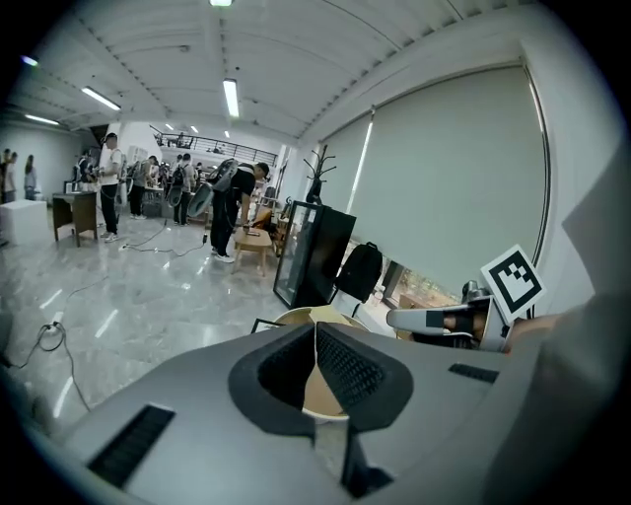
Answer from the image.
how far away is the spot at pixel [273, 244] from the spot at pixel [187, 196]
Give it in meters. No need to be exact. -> 2.5
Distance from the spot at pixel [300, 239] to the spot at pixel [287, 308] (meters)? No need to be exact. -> 0.8
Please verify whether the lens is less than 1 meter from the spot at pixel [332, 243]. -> No
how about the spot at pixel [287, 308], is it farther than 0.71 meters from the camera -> Yes
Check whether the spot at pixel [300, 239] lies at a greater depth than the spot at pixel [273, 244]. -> No
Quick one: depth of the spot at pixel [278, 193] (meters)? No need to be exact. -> 4.5
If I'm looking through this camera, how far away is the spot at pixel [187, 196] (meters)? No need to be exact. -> 2.8
